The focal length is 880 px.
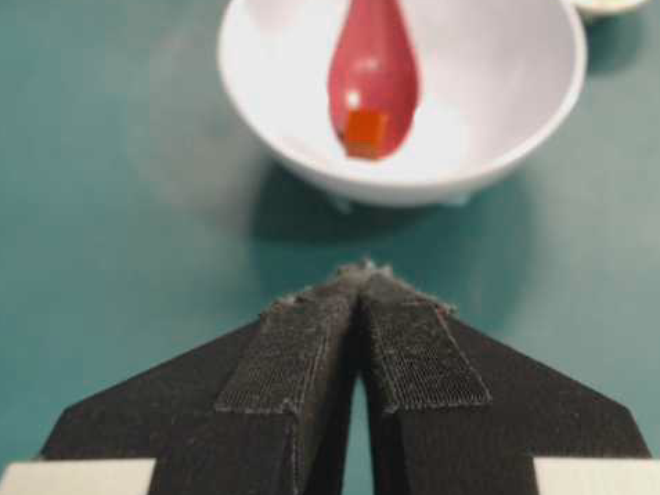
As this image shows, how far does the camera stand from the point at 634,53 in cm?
44.7

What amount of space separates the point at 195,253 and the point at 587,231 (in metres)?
0.174

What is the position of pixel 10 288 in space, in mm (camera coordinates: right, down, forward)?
(-138, 18, 385)

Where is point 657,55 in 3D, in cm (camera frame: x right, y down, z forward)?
(16.7, -9.8, 44.5)

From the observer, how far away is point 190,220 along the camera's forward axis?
40.0 centimetres

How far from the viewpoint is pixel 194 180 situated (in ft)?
1.352

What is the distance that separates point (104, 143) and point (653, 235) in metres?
0.259

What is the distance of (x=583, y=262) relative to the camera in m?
0.382

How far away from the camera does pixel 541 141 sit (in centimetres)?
32.6

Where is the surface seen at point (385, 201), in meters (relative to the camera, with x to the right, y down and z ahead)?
(0.021, -0.018, 0.341)

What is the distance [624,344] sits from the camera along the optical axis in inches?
14.19

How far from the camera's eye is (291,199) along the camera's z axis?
1.329ft

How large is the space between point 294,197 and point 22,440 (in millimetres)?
155

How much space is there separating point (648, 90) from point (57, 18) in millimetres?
308

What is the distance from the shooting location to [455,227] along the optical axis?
39.4cm

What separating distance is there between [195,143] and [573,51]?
7.05 inches

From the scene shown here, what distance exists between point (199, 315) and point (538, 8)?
0.197 m

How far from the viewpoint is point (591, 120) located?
0.424 metres
